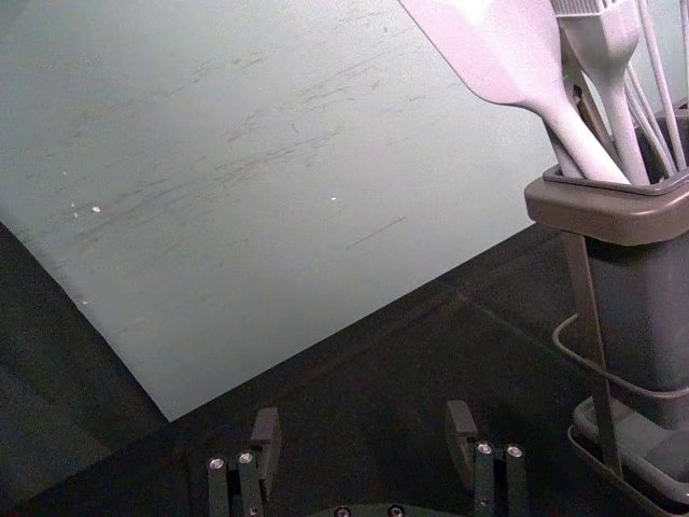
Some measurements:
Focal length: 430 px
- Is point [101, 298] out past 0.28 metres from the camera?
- yes
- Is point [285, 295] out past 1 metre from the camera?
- no
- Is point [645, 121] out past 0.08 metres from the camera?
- yes
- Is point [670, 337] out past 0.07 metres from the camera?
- yes
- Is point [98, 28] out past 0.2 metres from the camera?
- yes
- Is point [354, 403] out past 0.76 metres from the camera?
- no
